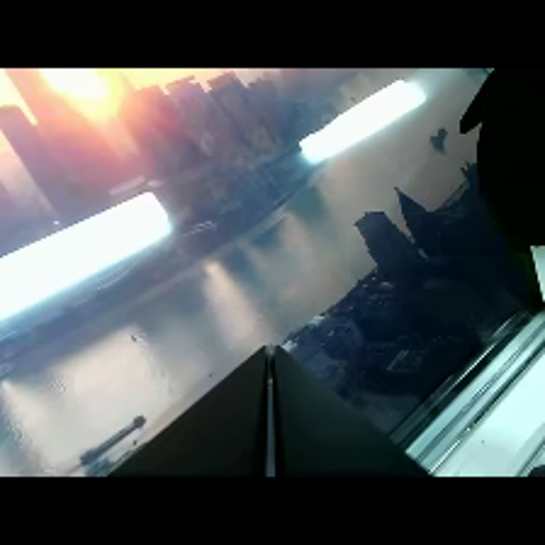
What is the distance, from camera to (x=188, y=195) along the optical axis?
69.5 centimetres

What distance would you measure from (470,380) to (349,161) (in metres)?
0.35

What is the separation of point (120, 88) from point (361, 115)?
0.36 m

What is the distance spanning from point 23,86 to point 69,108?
0.05 meters

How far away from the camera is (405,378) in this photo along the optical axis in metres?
0.75

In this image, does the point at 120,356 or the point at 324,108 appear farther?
the point at 324,108

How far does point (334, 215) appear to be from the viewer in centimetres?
77.3

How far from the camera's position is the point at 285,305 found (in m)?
0.69

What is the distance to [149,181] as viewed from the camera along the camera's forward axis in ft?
2.24

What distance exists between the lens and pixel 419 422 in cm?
75.4

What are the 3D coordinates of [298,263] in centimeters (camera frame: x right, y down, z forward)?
(5.4, -2.2, 72.2)

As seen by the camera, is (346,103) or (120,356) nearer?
(120,356)

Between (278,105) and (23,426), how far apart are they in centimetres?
52.6

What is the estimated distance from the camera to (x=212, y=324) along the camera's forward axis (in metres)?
0.65

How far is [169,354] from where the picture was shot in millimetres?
616

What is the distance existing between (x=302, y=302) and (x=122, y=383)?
0.781 ft

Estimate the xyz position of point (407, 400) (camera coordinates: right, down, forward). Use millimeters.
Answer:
(194, 150, 739)

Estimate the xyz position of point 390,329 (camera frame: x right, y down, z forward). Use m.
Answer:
(0.177, 0.062, 0.756)

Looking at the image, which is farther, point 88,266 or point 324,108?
point 324,108

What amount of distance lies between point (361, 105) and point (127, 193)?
0.40 metres

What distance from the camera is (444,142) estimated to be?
0.91m
